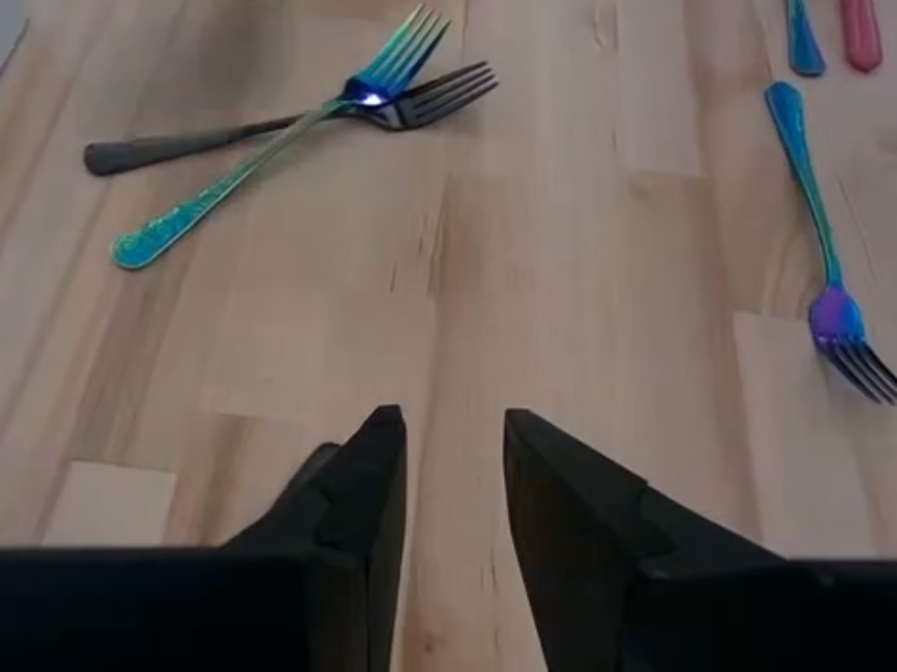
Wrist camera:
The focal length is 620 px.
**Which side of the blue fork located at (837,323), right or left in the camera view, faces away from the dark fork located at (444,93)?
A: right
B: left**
A

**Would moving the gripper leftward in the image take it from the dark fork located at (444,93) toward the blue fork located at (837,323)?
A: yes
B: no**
B

